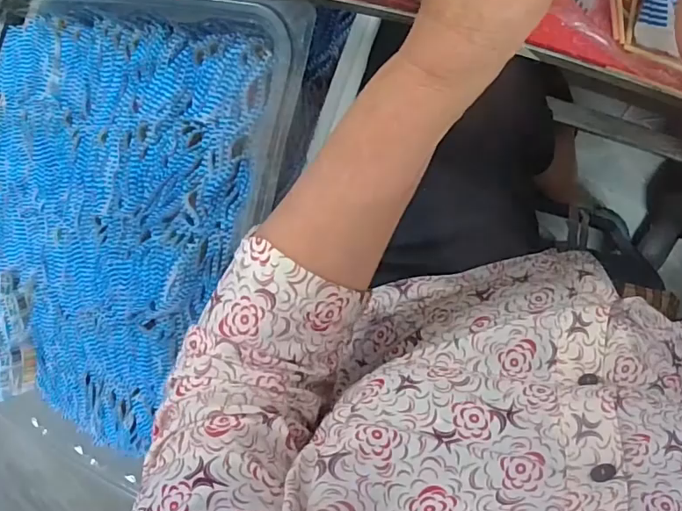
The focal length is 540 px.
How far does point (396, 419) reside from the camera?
0.268m

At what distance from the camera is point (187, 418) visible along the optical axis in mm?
265

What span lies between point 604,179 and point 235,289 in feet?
2.688

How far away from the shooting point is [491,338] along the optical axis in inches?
12.56

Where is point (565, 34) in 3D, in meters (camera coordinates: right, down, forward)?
(0.134, -0.137, 0.292)

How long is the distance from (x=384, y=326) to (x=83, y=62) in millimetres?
343

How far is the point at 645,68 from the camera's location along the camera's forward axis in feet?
0.932

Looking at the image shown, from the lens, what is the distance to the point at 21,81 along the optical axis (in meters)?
0.429

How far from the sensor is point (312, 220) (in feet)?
0.879

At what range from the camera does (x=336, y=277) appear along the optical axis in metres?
0.281

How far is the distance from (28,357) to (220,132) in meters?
0.339

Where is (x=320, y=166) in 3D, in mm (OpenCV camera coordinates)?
(-11, -44, 270)

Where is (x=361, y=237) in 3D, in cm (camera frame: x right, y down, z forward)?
(1.1, -0.9, 27.9)

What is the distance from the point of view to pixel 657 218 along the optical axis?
84.1 centimetres

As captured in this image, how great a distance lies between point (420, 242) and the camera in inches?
17.16
